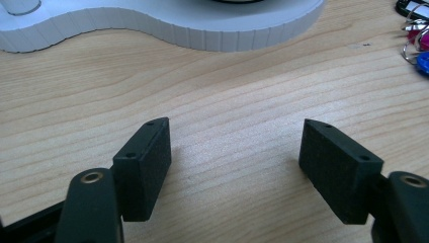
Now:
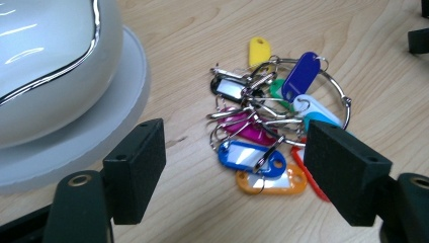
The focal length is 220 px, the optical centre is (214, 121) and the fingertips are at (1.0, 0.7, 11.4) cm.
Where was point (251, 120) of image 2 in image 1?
out of view
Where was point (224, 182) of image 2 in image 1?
[422, 91]
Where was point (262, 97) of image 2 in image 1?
out of view
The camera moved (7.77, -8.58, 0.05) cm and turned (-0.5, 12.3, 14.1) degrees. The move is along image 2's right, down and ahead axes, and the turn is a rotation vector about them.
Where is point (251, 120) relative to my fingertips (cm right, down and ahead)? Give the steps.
Match in image 1: out of view, so can't triangulate
Estimated depth ~ 16.6 cm
Right of the camera = (x - centre x) * depth / focal length = (251 - 214) * 16.6 / 220 = 2.8 cm
Down from the camera = (y - centre y) * depth / focal length = (120 - 121) * 16.6 / 220 = -0.1 cm
From the fingertips = (right, down, depth) - fingertips = (2.8, -0.1, 16.6) - (1.0, 0.7, 11.4) = (1.8, -0.8, 5.2) cm
If I closed now, would that point be between the fingertips? no
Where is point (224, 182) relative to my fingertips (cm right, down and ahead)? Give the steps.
Match in image 1: (422, 91)
Lens distortion: small
With the camera's turn undone = (422, 91) rotated by (0.5, -12.3, -14.1) degrees = (336, 56)
Disparity in y = 56 - 182 = -126 px
Pixels from centre = 56 - 121 = -65 px
Depth = (focal length * move down - pixels from centre * move ahead) / disparity = (220 * (-8.58) - (-65) * 0.05) / (-126) = (-1887.6 - (-3.25)) / (-126) = -1884.35 / (-126) = 15.0 cm
Right of the camera = (x - centre x) * depth / focal length = (224 - 214) * 15.0 / 220 = 0.7 cm
Down from the camera = (y - centre y) * depth / focal length = (182 - 121) * 15.0 / 220 = 4.2 cm
From the fingertips = (right, down, depth) - fingertips = (0.7, 4.2, 15.0) - (1.0, 0.7, 11.4) = (-0.3, 3.5, 3.6) cm
If I closed now, would that point be between the fingertips? no
